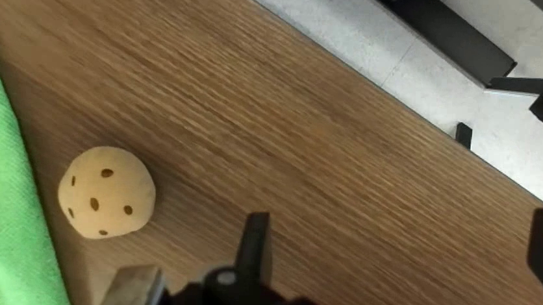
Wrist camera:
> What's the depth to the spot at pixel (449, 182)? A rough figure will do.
Approximately 11 inches
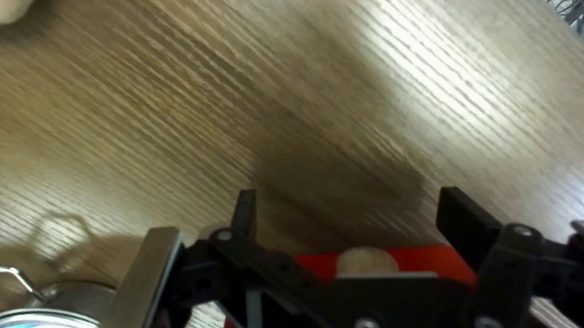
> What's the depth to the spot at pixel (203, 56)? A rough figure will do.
Approximately 6 inches
